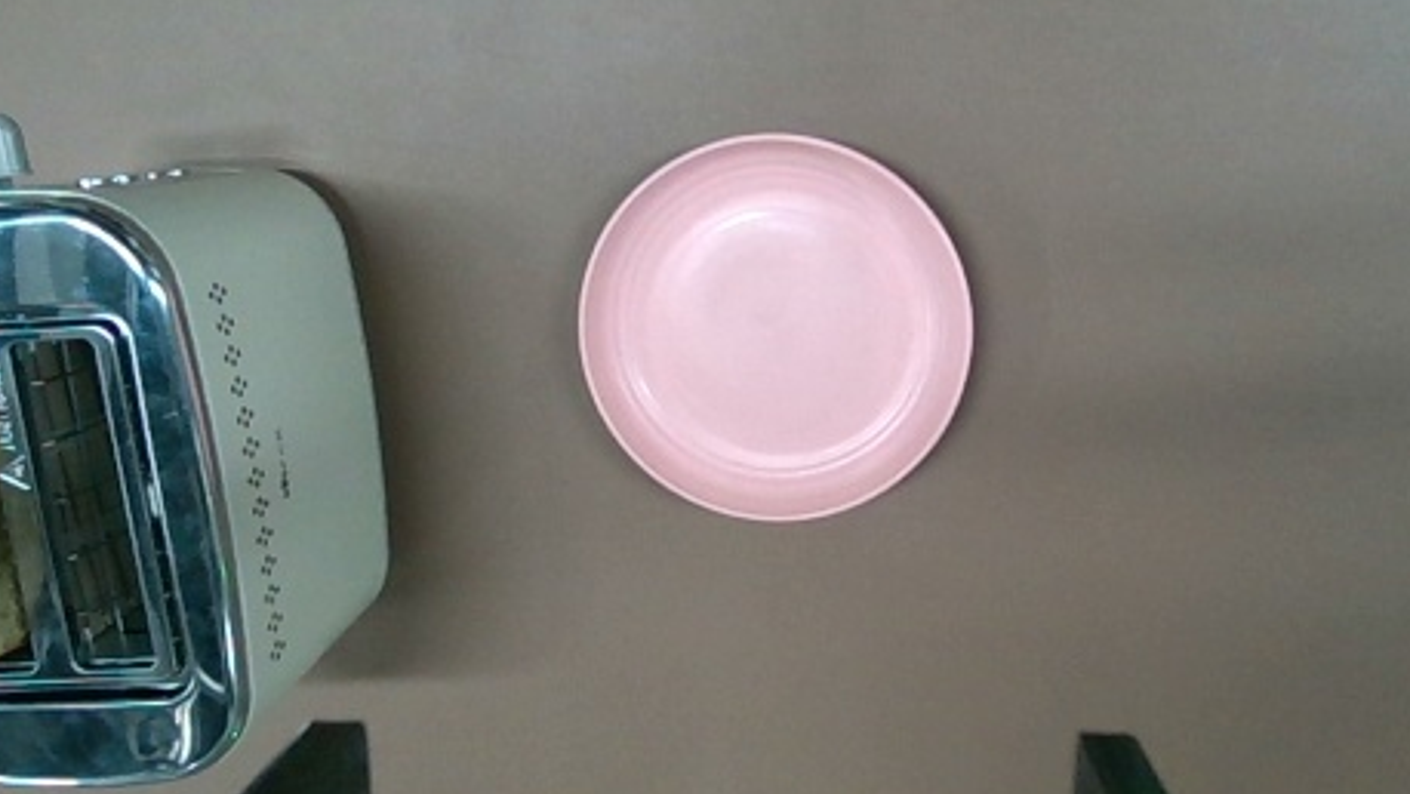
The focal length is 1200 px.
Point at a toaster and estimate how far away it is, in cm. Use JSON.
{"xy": [152, 330], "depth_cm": 45.8}
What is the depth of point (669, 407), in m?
0.628
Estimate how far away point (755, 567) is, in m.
0.650
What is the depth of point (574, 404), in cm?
63.8
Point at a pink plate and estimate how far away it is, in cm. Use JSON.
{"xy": [774, 303], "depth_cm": 61.9}
